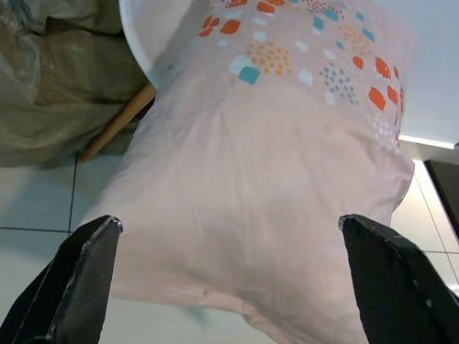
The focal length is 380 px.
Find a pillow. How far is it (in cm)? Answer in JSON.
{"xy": [266, 139], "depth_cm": 40.6}
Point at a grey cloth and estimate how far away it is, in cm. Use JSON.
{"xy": [23, 66], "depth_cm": 63.1}
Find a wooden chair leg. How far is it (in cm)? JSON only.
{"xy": [93, 149], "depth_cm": 94.7}
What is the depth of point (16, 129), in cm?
71.5
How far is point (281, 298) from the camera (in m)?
0.436
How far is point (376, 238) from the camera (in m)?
0.093
